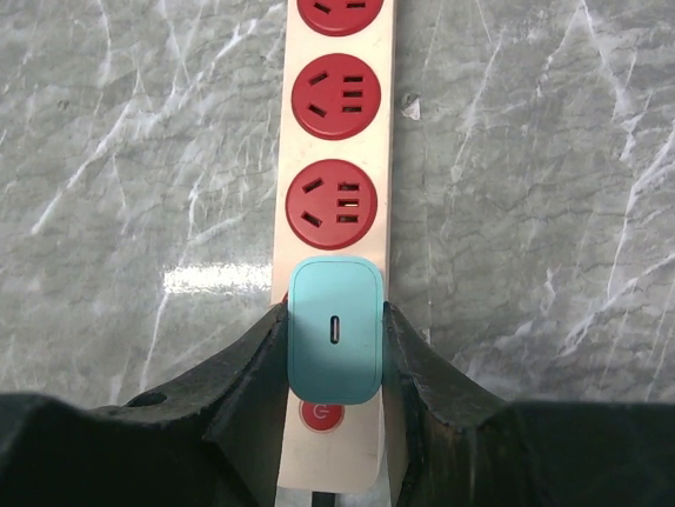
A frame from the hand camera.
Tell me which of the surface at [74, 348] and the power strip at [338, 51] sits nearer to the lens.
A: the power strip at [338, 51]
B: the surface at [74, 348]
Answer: A
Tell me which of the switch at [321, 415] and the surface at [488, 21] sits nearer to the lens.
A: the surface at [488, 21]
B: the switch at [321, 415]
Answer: B
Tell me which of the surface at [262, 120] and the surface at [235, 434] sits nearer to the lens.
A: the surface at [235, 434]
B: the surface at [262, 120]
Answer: A
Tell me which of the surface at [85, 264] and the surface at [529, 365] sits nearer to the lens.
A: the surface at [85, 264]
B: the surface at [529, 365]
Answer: B
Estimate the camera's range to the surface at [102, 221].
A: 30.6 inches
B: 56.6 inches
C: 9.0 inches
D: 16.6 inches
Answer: C
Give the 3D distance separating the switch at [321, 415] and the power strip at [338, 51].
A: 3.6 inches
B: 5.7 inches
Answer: B
